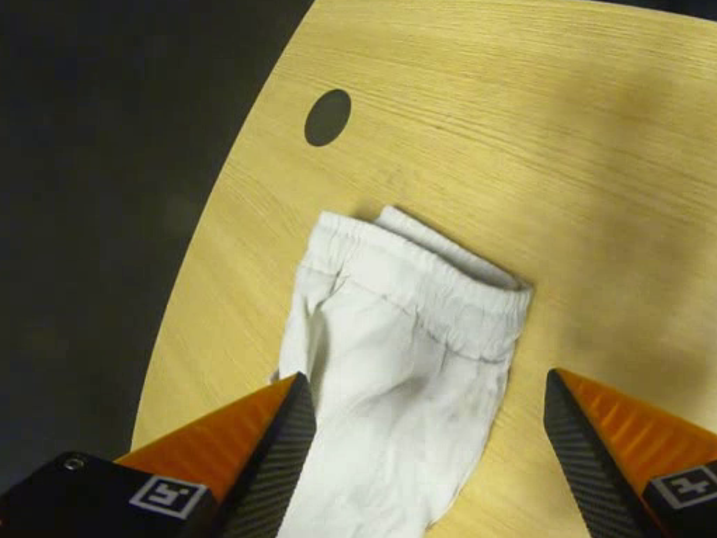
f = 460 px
What is the depth value of the white trousers at <393, 378>? Use millimetres. Just the number.
254
Going by depth from the camera, is the elastic waist at <421, 266> the nearer one relative to the dark booth cloth at <77, 238>?
Yep
Point <528, 422> and the white trousers at <393, 378>: distance? Use millimetres. Just the number.
83
Along the viewing direction, how far away is point <477, 301>? Use millimetres. Just the number.
225
Identify whichever of point <714, 165> and point <554, 135> lies farther from the camera.
point <554, 135>
What's the z-distance of point <561, 242> from the camera? Use millimetres. Just the number.
206
Say how far point <714, 165> is from the elastic waist at <421, 266>. Use millimetres. Just the number.
167
